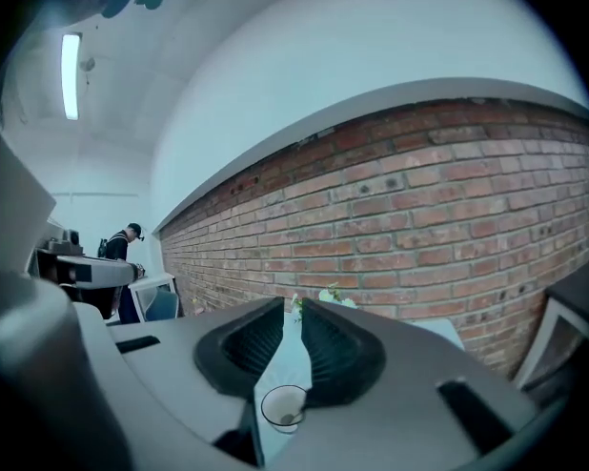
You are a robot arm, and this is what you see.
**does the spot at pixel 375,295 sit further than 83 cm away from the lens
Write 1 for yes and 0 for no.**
0

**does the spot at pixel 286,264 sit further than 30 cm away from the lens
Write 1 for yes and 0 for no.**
1

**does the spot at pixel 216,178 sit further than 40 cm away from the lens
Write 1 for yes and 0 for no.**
1

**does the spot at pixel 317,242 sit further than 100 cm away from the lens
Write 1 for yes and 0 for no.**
0

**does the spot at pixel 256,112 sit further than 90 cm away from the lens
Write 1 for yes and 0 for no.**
0

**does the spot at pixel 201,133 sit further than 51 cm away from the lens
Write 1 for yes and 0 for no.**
1

